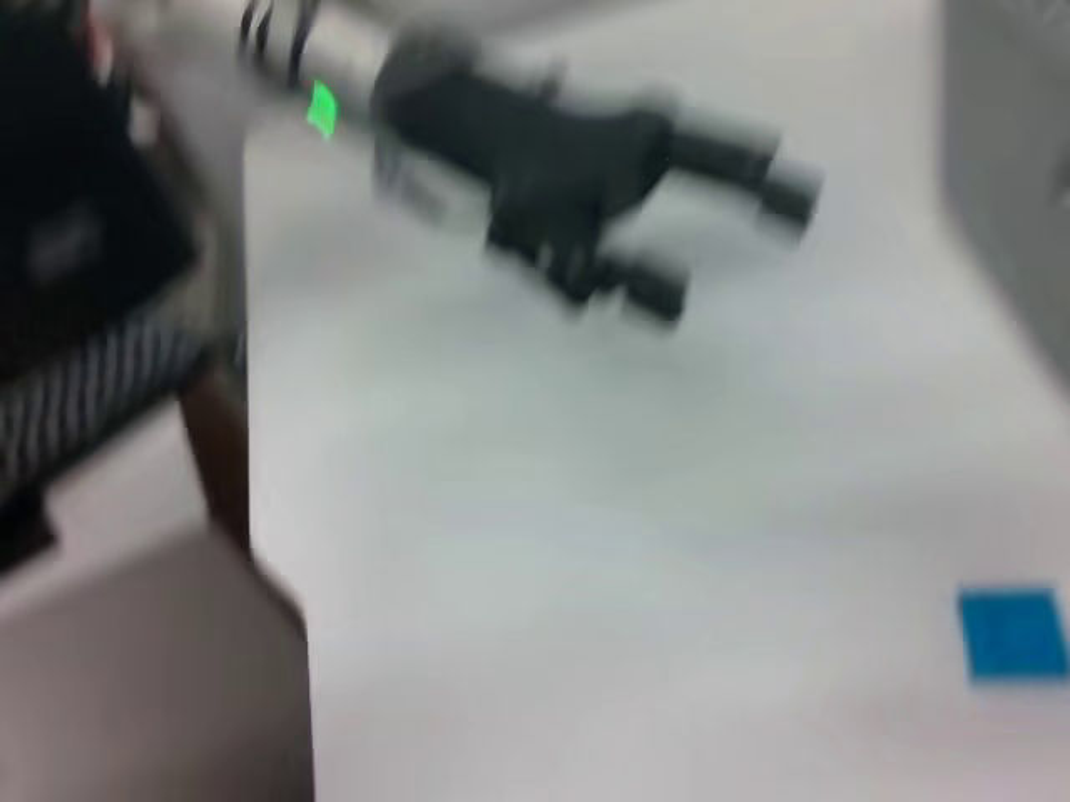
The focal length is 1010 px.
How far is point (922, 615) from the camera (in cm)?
35.7
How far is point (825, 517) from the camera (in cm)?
39.1
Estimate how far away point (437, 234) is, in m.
0.568
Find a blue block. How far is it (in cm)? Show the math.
Location: (1010, 635)
Opposite edges: (1012, 587), (1014, 683)
Size in pixels = √((1014 − 1012)² + (683 − 587)²) = 96 px
Physical size ≈ 3.4 cm
Distance = focal length × physical size / size in pixels = 1010 × 3.4 / 96 = 35.8 cm
